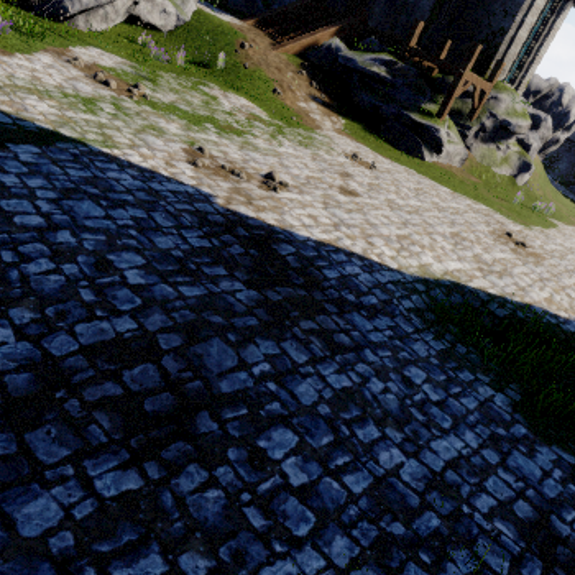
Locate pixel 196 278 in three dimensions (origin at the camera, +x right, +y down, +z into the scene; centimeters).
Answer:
(-110, -11, 640)

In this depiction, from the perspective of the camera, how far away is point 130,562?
3.43m

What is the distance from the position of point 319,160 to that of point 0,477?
40.7ft

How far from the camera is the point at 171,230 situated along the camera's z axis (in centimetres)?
715

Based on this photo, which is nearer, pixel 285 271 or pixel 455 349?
pixel 285 271

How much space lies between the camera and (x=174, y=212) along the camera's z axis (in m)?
7.59

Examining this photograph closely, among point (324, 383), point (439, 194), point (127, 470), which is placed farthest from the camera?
point (439, 194)

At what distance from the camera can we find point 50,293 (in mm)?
5214

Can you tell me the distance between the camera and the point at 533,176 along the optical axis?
1114 inches

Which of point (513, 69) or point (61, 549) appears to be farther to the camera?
point (513, 69)

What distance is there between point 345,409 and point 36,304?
3256 millimetres

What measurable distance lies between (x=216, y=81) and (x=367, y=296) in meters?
13.8

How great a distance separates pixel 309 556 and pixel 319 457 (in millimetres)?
1029

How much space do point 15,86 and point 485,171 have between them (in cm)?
2123

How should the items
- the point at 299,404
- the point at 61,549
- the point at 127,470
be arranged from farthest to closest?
the point at 299,404
the point at 127,470
the point at 61,549

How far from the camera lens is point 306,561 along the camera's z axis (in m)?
3.92

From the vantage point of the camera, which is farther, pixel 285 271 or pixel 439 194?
pixel 439 194

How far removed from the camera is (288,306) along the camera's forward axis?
6.75 meters

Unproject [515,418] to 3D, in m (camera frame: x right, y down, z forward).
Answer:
(3.13, 1.79, 7.11)

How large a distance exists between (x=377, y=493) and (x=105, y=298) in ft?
10.8

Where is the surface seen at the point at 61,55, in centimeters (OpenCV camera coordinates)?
(-548, -565, 1304)

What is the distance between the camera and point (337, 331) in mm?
6855

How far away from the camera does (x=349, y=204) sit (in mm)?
11770
